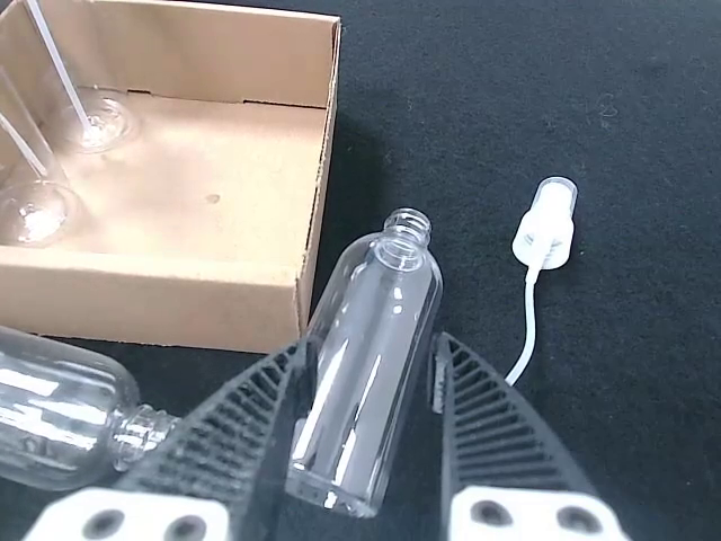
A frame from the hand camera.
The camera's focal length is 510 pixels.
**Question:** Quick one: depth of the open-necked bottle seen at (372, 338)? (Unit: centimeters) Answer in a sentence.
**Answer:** The camera is separated from the open-necked bottle seen at (372, 338) by 16.7 cm.

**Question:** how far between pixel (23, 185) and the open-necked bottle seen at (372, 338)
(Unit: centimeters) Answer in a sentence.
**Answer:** Pixel (23, 185) and the open-necked bottle seen at (372, 338) are 18.7 cm apart.

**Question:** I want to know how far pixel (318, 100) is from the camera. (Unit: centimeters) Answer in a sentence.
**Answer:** The range from the camera to pixel (318, 100) is 26.9 cm.

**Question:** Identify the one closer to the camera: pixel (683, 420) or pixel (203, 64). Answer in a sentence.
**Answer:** Depth-wise, of pixel (683, 420) and pixel (203, 64), the nearer is pixel (683, 420).

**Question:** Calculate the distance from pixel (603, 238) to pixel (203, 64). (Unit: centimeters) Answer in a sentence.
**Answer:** As the crow flies, pixel (603, 238) to pixel (203, 64) is 21.1 cm.

